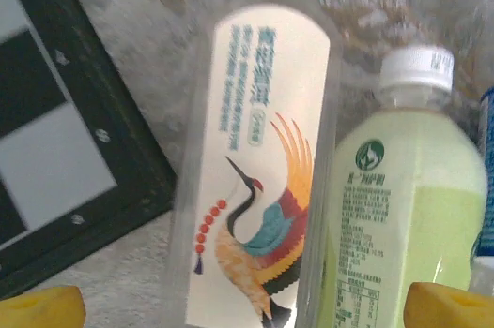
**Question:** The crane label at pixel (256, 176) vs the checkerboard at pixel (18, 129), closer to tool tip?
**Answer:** crane label

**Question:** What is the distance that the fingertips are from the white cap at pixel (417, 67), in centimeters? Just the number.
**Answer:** 11.9

